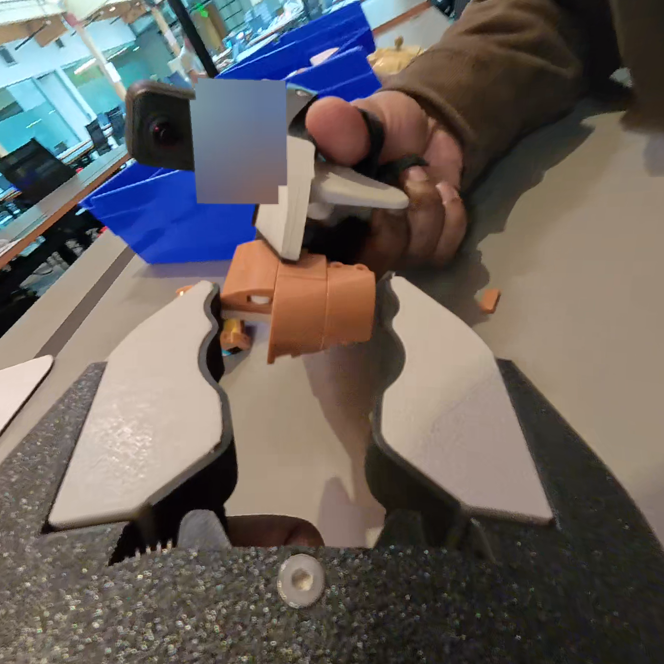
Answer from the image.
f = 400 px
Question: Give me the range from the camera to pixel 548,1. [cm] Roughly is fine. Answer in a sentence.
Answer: From where the picture was taken, pixel 548,1 is about 27 cm away.

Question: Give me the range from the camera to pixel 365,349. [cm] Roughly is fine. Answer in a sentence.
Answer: From where the picture was taken, pixel 365,349 is about 24 cm away.

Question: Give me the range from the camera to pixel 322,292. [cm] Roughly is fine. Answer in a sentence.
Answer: From where the picture was taken, pixel 322,292 is about 12 cm away.

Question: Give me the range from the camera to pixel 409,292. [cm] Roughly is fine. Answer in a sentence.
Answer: From where the picture was taken, pixel 409,292 is about 12 cm away.

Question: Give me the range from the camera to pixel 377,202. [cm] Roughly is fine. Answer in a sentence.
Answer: From where the picture was taken, pixel 377,202 is about 15 cm away.

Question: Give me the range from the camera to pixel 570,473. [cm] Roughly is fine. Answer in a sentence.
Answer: From where the picture was taken, pixel 570,473 is about 7 cm away.

